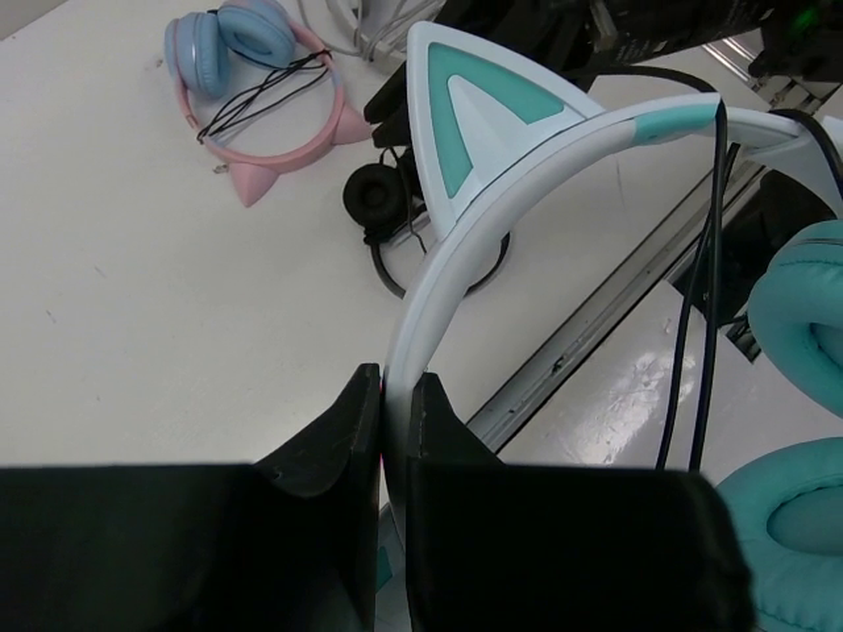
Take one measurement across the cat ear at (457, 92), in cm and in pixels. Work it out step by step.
Real span ≈ 4.2 cm
Edges: (409, 32), (513, 163)
Apparent span = sqrt((513 - 409)^2 + (163 - 32)^2) = 167 px
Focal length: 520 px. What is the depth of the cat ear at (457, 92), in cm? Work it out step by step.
Depth = focal length * real span / apparent span = 520 * 4.2 / 167 = 13.1 cm
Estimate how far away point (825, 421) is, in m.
0.54
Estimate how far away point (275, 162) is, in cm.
55.4
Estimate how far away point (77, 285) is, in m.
0.53
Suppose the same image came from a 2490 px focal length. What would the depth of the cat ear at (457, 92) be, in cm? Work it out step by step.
Depth = focal length * real span / apparent span = 2490 * 4.2 / 167 = 62.6 cm
